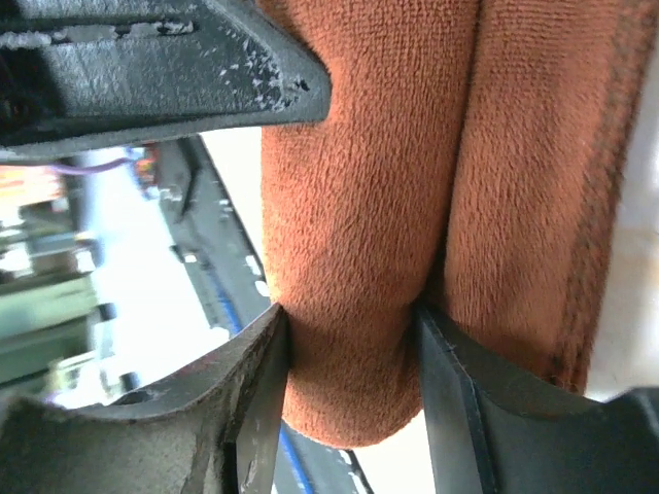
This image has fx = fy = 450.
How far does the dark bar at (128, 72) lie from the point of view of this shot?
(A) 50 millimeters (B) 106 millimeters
B
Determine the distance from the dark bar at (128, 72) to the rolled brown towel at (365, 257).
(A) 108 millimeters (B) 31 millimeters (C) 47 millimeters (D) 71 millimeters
D
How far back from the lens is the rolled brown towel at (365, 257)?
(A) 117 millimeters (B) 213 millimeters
A
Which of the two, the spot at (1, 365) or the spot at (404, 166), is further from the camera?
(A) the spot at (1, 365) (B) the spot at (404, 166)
A
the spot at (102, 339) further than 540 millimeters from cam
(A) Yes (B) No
A
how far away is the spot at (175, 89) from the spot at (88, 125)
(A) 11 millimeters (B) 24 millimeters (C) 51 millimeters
B
